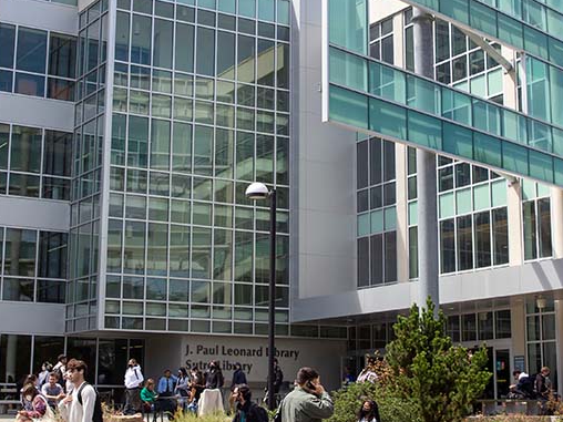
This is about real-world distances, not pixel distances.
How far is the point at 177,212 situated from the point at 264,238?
11.6 feet

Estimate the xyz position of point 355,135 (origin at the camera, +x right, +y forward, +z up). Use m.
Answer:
(2.80, 41.89, 2.86)

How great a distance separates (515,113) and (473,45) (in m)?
4.53

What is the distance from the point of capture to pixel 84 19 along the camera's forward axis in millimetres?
40104

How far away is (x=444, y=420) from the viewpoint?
2129cm

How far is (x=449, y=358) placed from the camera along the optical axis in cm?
2161

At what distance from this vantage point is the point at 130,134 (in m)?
37.4

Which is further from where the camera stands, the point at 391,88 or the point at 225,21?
the point at 225,21

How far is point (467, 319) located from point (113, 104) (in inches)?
538

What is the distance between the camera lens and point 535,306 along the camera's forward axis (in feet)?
108

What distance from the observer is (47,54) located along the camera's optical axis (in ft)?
132

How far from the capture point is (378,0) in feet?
128

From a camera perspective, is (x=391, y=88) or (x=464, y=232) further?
(x=464, y=232)

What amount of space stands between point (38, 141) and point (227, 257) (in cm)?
798

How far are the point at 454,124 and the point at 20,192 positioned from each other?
17404mm

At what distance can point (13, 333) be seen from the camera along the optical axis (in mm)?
38154

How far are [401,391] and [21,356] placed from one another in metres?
20.4

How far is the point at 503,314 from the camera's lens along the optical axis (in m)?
34.0

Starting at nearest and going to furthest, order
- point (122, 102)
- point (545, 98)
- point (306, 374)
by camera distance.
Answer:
point (306, 374)
point (545, 98)
point (122, 102)

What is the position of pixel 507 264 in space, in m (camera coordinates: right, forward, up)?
(6.82, 33.45, -1.60)

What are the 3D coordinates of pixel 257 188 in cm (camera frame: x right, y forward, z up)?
(-47, 2182, 44)

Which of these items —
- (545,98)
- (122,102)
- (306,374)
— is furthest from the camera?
(122,102)

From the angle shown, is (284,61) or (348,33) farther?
(284,61)
